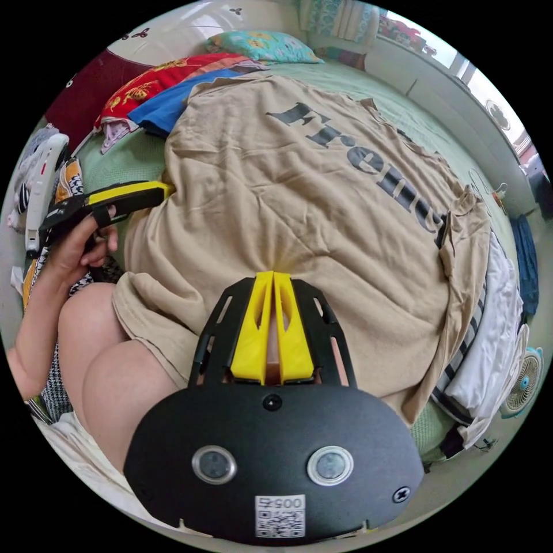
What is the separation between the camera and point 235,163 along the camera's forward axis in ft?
0.53

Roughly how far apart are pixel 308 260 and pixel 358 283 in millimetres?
56

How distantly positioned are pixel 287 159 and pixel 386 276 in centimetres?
17.6

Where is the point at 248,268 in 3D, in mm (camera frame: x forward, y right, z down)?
(152, -28, -12)

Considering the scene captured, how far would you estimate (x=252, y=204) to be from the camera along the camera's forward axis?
159 mm

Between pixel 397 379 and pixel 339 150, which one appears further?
pixel 339 150

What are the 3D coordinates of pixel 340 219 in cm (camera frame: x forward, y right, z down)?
(15.7, 6.7, -6.5)

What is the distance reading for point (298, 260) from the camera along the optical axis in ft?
0.50

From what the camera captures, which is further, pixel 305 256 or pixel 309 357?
pixel 305 256

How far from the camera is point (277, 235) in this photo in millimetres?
154

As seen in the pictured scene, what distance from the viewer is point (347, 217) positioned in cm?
15.8

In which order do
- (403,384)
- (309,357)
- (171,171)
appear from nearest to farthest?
(309,357) < (403,384) < (171,171)

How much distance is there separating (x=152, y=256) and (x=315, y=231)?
18.6 cm

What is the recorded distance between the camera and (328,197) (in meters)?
0.16

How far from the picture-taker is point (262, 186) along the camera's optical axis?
16.1cm

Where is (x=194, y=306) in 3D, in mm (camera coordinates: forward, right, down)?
(143, -82, 26)

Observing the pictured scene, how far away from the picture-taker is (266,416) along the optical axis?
1.60 inches

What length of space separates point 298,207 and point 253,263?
7.5 cm

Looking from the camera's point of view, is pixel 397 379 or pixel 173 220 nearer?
pixel 397 379

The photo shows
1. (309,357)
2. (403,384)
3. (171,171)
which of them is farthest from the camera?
(171,171)

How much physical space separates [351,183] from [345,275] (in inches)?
4.56

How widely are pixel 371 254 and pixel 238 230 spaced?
14.2 centimetres

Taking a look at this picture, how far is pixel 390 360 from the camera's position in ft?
0.43
